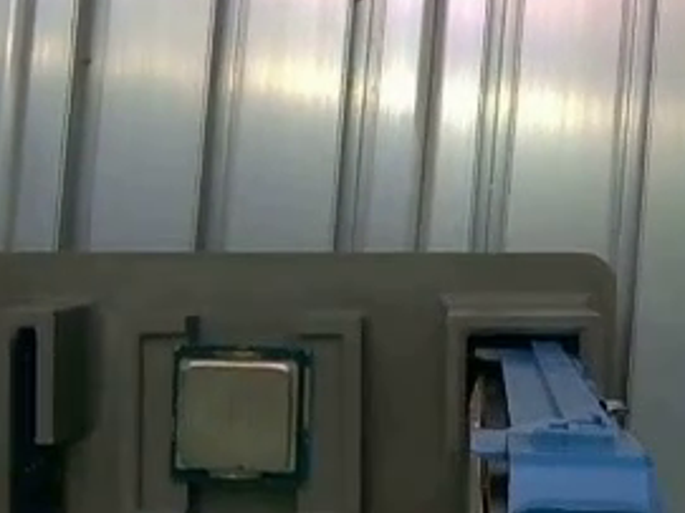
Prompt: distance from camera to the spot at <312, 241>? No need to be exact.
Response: 29 cm

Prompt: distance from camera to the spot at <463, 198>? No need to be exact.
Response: 29 cm

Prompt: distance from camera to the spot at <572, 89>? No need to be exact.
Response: 29 cm

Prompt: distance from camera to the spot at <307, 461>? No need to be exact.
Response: 28 cm

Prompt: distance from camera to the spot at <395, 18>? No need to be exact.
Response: 29 cm

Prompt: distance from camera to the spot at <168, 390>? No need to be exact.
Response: 28 cm

